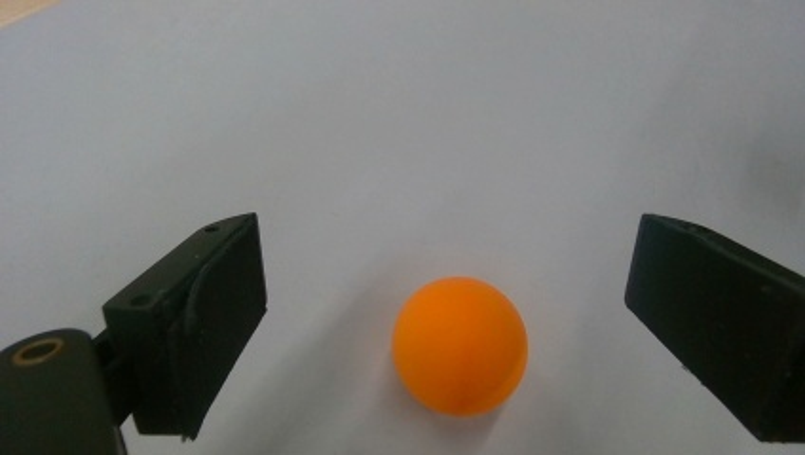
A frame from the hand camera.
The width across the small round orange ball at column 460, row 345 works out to 38 millimeters.
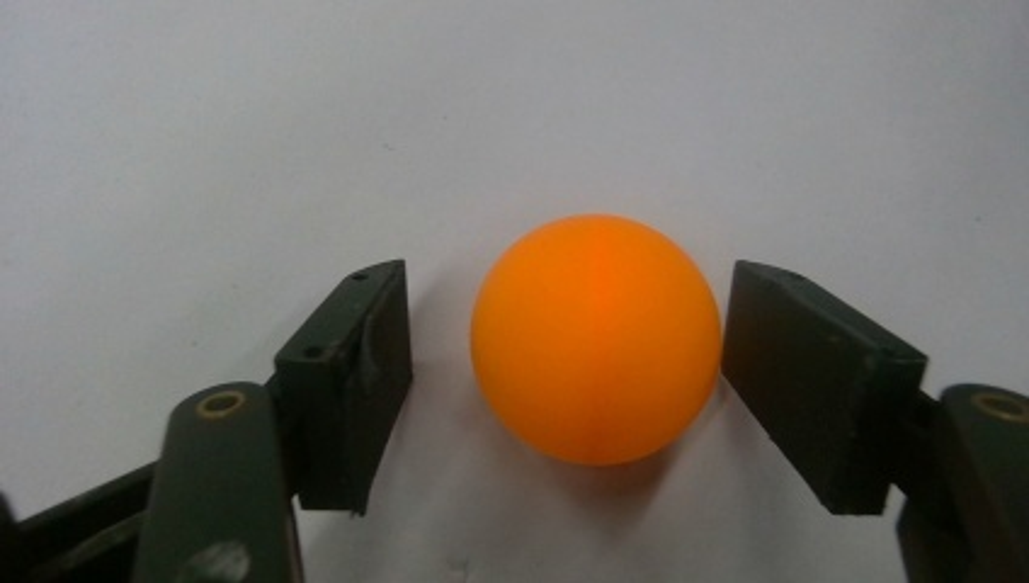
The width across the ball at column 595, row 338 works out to 38 millimeters.
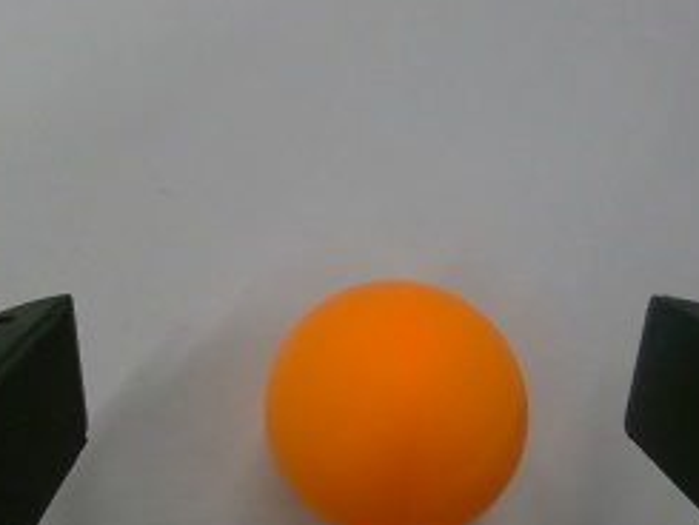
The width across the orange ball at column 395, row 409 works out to 37 millimeters.
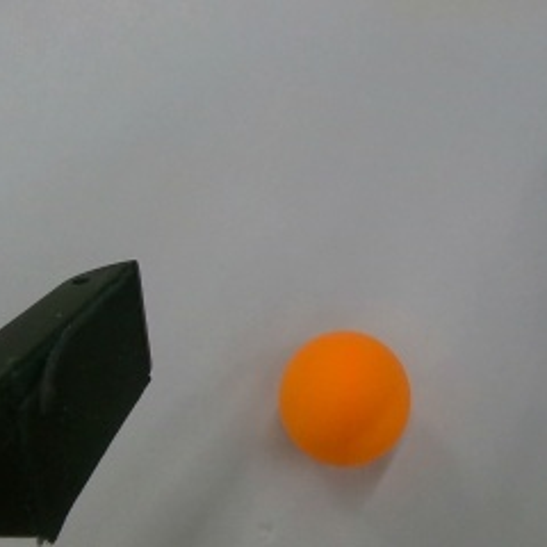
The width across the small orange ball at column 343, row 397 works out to 38 millimeters.
